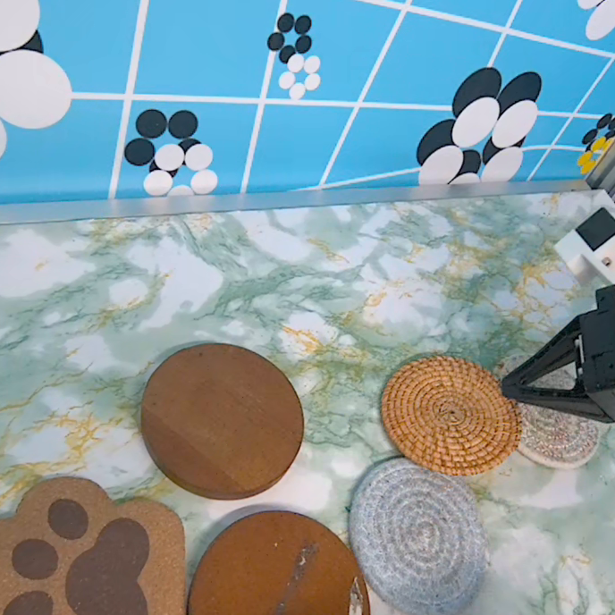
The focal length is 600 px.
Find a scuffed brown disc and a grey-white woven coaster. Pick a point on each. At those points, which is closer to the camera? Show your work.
Scuffed brown disc: pixel (277, 614), depth: about 35.0 cm
Grey-white woven coaster: pixel (419, 539), depth: about 41.2 cm
Comparison: 35.0 < 41.2
Answer: scuffed brown disc
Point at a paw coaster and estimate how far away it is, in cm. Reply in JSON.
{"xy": [67, 589], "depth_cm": 32.4}
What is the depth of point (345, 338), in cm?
49.1
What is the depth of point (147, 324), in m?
0.439
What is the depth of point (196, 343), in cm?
44.3
